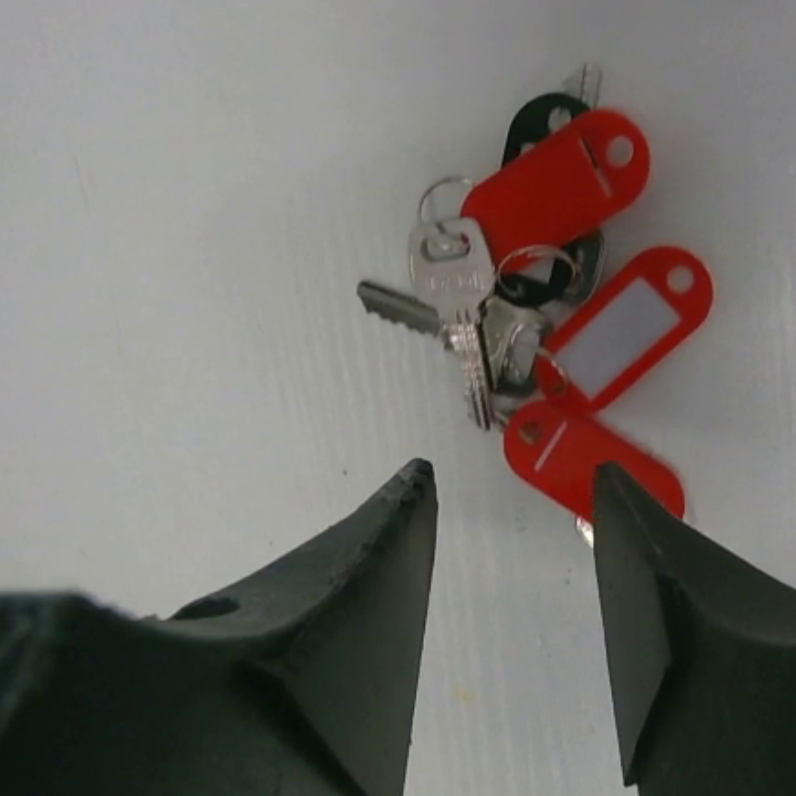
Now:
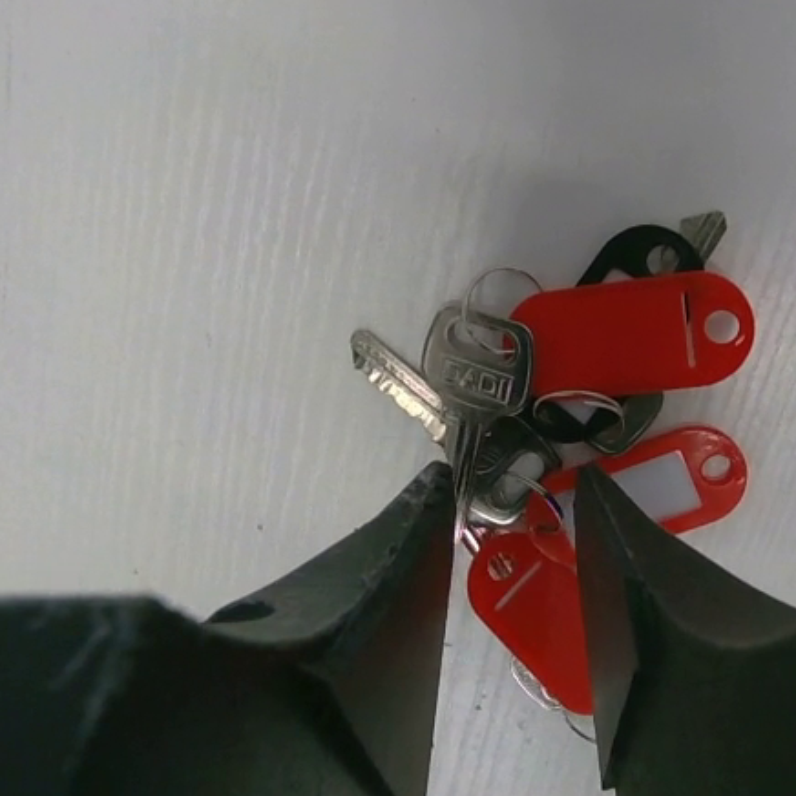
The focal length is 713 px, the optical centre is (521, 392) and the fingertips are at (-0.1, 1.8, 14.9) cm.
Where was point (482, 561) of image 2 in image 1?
[513, 431]
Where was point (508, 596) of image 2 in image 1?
[544, 455]
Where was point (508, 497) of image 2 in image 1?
[521, 368]
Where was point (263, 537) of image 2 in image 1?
[350, 480]
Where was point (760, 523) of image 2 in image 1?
[741, 316]
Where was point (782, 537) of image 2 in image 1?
[769, 324]
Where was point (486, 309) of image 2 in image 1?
[441, 219]
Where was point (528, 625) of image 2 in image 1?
[568, 477]
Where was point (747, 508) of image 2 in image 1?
[723, 306]
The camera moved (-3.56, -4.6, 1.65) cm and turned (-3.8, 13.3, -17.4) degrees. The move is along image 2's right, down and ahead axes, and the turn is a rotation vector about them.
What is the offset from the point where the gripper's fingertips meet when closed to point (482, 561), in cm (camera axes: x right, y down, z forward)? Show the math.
Match in image 1: (513, 431)
Lens distortion: small
Corrected for the turn = (513, 431) rotated by (3.8, -13.3, 17.4) degrees = (342, 355)
Disparity in y = 355 - 561 = -206 px
Pixels from centre = 355 - 392 = -37 px
Depth = (focal length · move down - pixels from centre · move ahead) / disparity = (713 · (-4.6) - (-37) · 1.65) / (-206) = (-3279.8 - (-61.05)) / (-206) = -3218.75 / (-206) = 15.6 cm
Right of the camera = (x - centre x) · depth / focal length = (482 - 521) · 15.6 / 713 = -0.9 cm
Down from the camera = (y - centre y) · depth / focal length = (561 - 392) · 15.6 / 713 = 3.7 cm
From the fingertips = (right, down, depth) - fingertips = (-0.9, 3.7, 15.6) - (-0.1, 1.8, 14.9) = (-0.8, 1.9, 0.7) cm
Between the fingers? maybe
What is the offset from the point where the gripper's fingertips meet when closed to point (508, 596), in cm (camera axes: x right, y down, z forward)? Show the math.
Match in image 1: (544, 455)
Lens distortion: small
Corrected for the turn = (544, 455) rotated by (3.8, -13.3, 17.4) degrees = (366, 388)
Disparity in y = 388 - 596 = -208 px
Pixels from centre = 388 - 392 = -4 px
Depth = (focal length · move down - pixels from centre · move ahead) / disparity = (713 · (-4.6) - (-4) · 1.65) / (-208) = (-3279.8 - (-6.6)) / (-208) = -3273.2 / (-208) = 15.7 cm
Right of the camera = (x - centre x) · depth / focal length = (508 - 521) · 15.7 / 713 = -0.3 cm
Down from the camera = (y - centre y) · depth / focal length = (596 - 392) · 15.7 / 713 = 4.5 cm
From the fingertips = (right, down, depth) - fingertips = (-0.3, 4.5, 15.7) - (-0.1, 1.8, 14.9) = (-0.2, 2.7, 0.8) cm
Between the fingers? no
